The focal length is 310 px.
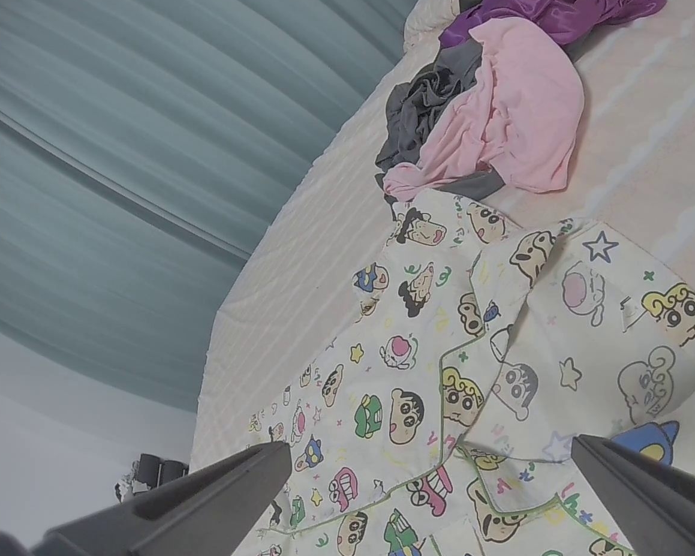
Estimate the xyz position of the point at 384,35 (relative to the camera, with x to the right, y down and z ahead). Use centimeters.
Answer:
(11.5, -114.4, 124.7)

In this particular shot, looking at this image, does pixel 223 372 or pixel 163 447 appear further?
pixel 163 447

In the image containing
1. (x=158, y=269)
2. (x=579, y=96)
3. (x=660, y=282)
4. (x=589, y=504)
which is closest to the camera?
(x=589, y=504)

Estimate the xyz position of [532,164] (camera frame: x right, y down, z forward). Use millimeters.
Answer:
(166, -109, 243)

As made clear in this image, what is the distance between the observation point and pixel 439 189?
358 mm

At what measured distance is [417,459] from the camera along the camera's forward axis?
0.238 m

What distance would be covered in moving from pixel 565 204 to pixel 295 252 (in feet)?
2.290

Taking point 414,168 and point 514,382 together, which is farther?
point 414,168

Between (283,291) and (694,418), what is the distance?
76.9 centimetres

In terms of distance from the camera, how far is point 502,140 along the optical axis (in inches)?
11.59

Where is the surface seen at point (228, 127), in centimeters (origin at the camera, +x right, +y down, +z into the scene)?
(-57.4, -68.9, 137.3)

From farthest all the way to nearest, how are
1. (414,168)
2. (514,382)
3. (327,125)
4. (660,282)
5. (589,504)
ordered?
(327,125) > (414,168) > (514,382) > (660,282) > (589,504)

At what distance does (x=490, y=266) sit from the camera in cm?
24.4

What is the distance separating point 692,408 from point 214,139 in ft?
5.565

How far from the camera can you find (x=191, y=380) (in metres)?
2.243

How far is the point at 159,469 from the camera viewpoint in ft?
6.427

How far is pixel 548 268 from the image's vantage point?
21.2cm

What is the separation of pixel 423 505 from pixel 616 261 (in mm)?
243

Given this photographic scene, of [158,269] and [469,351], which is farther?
[158,269]

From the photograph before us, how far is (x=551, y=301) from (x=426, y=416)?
0.482 ft

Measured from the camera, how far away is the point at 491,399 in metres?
0.210

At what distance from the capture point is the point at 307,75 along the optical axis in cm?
128.8

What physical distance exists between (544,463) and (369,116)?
97.1 centimetres
